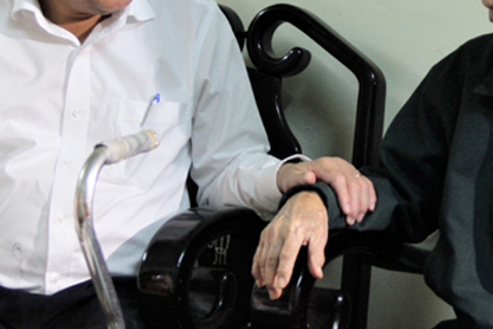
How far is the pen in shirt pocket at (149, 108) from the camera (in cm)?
193.9
